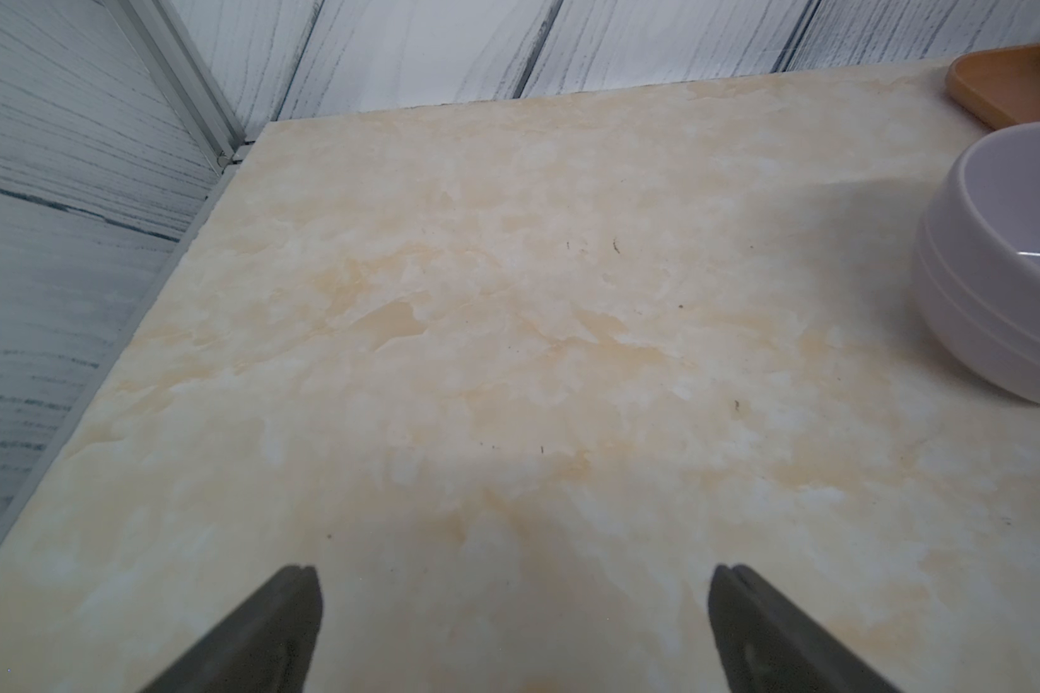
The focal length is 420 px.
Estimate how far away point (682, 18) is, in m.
0.33
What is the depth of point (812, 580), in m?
0.14
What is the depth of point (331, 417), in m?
0.20
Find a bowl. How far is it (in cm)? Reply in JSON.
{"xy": [1001, 265], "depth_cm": 13.7}
